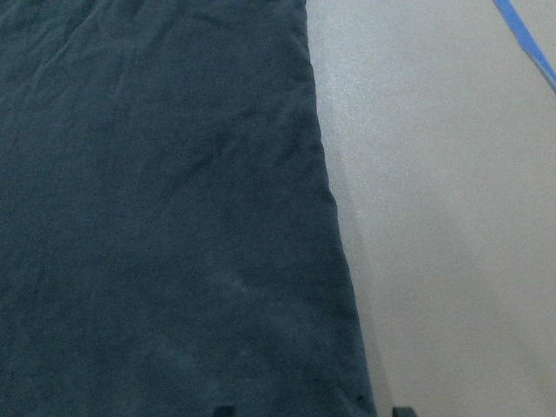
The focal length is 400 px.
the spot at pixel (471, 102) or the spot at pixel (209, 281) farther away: spot at pixel (471, 102)
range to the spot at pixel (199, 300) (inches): 7.9
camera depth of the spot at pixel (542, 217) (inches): 8.0
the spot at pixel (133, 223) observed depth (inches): 8.7
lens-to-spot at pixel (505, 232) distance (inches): 8.0
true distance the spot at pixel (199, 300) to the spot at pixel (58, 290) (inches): 3.0
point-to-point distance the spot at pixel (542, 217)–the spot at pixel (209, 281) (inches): 6.8
